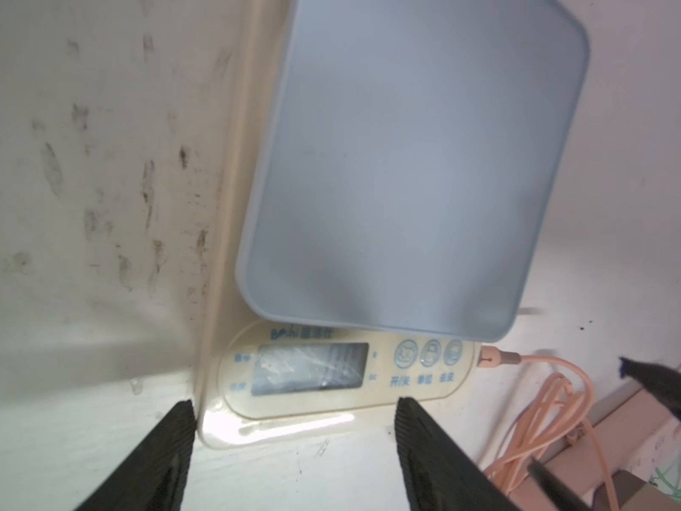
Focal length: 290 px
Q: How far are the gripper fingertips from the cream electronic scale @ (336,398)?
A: 0.024 m
